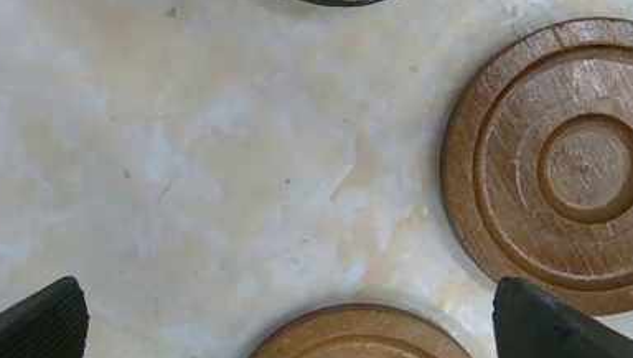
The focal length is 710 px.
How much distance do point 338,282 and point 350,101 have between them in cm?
7.0

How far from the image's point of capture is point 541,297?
0.13 m

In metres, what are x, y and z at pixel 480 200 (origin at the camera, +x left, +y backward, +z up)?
(-0.060, -0.266, -0.008)

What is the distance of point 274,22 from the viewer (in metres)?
0.27

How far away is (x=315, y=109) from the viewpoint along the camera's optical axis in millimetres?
272

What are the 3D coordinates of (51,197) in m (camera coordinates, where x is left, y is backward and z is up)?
(0.103, -0.272, -0.007)

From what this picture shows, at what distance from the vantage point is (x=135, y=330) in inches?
10.86

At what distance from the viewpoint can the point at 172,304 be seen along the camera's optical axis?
27.5cm

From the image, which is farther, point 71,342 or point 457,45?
point 457,45

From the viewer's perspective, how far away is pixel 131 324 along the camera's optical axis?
276mm

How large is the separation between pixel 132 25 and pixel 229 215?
3.18 inches

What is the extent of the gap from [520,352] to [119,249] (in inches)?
7.16

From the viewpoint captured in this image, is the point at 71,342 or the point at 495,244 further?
the point at 495,244

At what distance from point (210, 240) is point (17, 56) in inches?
4.01

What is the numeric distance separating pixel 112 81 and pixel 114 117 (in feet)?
0.04

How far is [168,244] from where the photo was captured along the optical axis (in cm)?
27.4

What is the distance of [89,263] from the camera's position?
0.899ft

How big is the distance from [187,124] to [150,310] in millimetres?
74

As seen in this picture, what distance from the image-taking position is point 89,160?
0.892 feet

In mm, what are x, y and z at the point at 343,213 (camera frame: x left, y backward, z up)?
(-10, -275, -13)
